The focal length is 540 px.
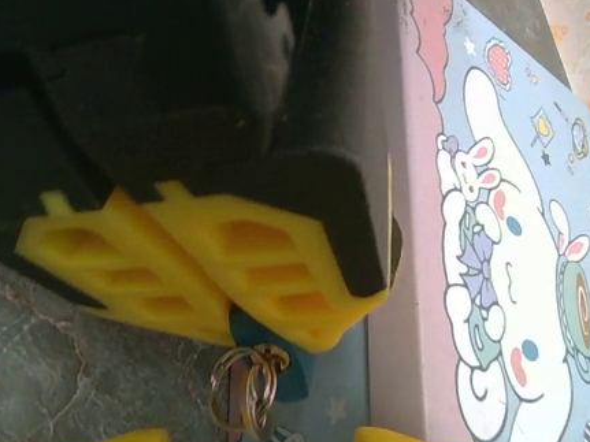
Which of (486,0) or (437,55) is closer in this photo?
(437,55)

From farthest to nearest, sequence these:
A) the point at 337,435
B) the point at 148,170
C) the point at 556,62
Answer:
1. the point at 556,62
2. the point at 337,435
3. the point at 148,170

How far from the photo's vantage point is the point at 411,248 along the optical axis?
0.397ft

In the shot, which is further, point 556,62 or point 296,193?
point 556,62

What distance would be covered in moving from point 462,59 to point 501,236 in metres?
0.053

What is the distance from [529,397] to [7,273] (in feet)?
0.443

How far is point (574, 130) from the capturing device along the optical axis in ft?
0.676

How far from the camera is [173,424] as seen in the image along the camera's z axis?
148mm

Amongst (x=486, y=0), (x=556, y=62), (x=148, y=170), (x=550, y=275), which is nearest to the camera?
(x=148, y=170)

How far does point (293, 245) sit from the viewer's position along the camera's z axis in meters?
0.069

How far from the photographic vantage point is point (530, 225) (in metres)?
0.161

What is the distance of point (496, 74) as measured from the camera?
17.3 centimetres

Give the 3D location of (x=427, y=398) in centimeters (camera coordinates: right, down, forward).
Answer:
(2.7, 3.6, 10.9)

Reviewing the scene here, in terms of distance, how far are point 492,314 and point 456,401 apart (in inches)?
1.13

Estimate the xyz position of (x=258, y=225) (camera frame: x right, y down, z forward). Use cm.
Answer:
(-0.5, 0.1, 6.8)

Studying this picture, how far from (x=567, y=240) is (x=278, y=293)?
0.130 meters

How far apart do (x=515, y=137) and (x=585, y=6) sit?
39.2 centimetres

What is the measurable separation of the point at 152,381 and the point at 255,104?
0.398 feet

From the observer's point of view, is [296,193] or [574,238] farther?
[574,238]

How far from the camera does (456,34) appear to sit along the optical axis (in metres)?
0.162

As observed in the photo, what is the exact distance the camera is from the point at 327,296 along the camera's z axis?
8.1 cm

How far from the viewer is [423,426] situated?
106 mm

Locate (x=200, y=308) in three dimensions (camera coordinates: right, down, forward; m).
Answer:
(-0.016, 0.015, 0.091)
